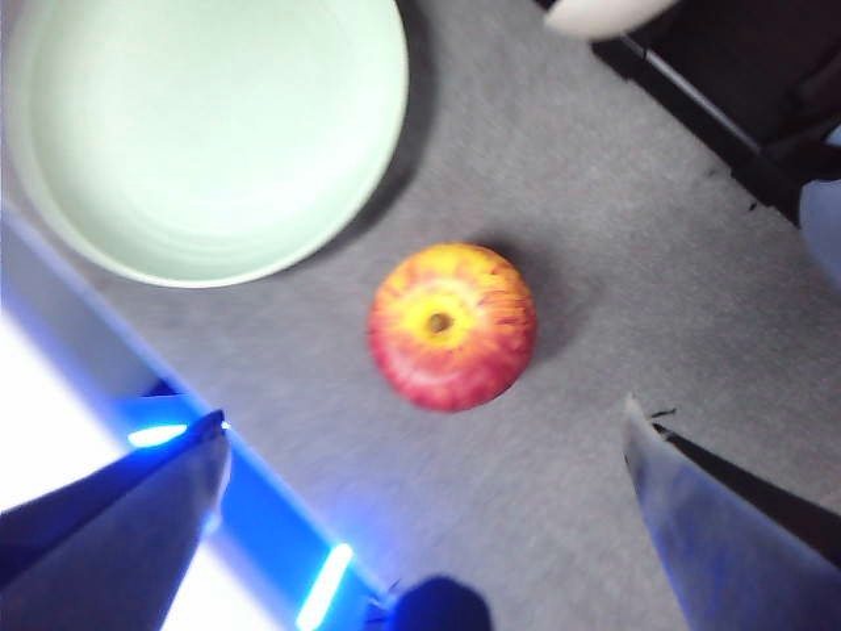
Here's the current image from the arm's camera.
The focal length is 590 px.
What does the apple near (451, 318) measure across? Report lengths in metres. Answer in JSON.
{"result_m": 0.069}
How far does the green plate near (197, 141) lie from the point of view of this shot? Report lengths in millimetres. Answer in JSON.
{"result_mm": 314}
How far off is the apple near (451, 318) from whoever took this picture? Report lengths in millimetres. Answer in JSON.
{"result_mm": 238}
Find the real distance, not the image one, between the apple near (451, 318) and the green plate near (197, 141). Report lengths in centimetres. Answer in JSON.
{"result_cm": 17.8}
